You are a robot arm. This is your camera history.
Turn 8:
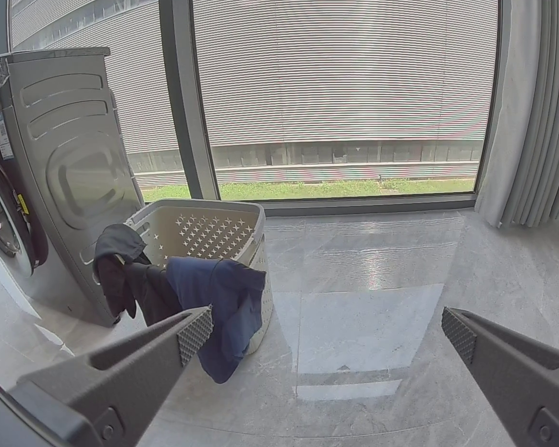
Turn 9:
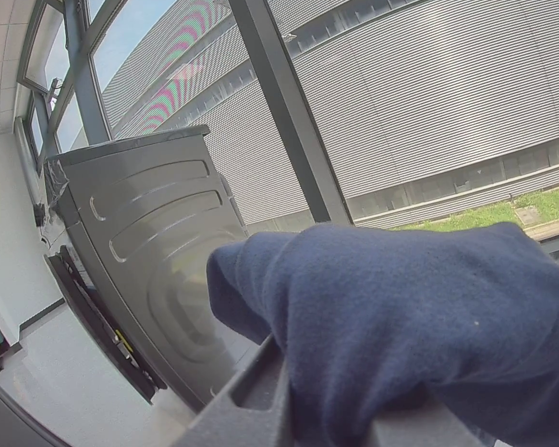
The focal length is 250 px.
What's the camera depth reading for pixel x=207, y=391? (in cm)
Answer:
51.1 centimeters
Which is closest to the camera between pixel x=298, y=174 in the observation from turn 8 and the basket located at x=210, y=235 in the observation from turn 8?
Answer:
The basket located at x=210, y=235 in the observation from turn 8
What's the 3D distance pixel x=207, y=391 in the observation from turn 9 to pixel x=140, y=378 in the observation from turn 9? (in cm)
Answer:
14.7 centimeters
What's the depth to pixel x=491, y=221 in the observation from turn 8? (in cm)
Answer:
93.1 centimeters
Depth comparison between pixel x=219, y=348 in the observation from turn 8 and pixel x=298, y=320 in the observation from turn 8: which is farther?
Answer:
Pixel x=298, y=320 in the observation from turn 8
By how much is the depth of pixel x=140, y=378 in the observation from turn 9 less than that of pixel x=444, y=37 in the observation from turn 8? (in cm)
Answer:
27.3 centimeters
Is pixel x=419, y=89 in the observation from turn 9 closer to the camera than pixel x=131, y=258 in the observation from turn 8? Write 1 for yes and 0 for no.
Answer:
0
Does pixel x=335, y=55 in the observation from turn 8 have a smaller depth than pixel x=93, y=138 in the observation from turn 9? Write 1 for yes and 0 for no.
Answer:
1
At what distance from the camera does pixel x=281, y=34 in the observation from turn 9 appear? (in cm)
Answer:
77.5 centimeters
